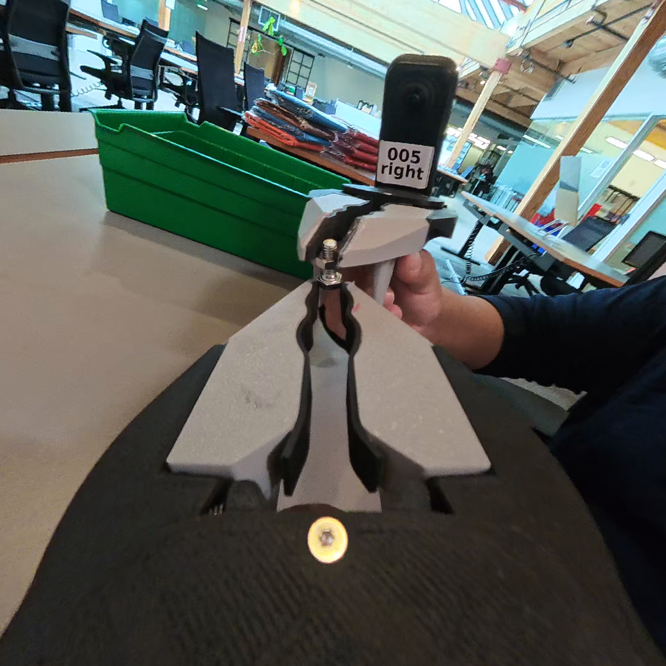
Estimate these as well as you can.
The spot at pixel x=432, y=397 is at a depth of 8.0 cm.
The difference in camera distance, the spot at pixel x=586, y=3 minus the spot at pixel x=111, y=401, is 351.9 cm.
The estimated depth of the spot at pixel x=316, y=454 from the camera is 22.3 cm.
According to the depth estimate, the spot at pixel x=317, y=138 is 160.2 cm from the camera.
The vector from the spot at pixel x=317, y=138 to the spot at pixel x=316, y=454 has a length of 175.2 cm.
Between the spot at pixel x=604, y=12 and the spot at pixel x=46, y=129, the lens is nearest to the spot at pixel x=46, y=129.
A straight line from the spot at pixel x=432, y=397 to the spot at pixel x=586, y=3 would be 621.3 cm long.
